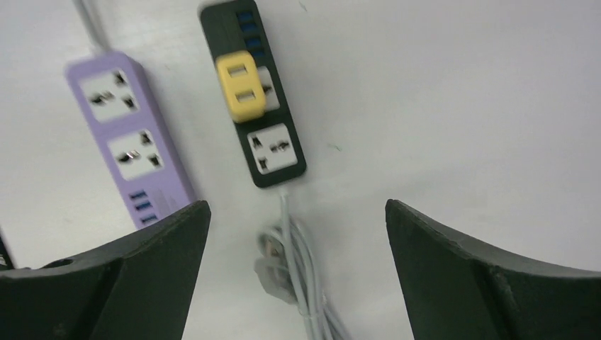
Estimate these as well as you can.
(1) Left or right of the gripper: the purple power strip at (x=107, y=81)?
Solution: left
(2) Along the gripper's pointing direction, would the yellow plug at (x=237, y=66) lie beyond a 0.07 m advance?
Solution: Yes
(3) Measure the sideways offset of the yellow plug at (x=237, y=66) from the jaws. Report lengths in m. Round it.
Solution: 0.04 to the left
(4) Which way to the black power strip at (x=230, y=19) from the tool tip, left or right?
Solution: left
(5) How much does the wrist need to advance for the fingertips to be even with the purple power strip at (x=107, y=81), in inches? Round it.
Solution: 5
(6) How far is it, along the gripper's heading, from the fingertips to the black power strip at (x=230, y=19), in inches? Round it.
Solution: 7
